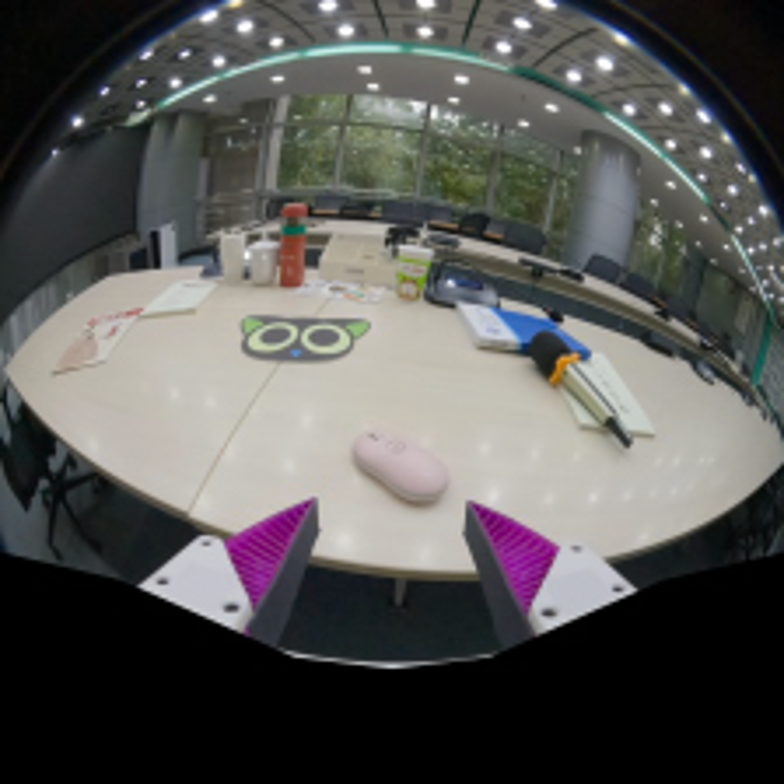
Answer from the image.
Operator: What would you say the width of the pale pink mouse is in mm? Just the number.
Robot: 48
Operator: Report the depth value at the pale pink mouse. Report lengths in mm. Just the number.
Robot: 281
Operator: How far is the white round table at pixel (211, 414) from me, looking through this camera in mm? Just the number.
Robot: 333
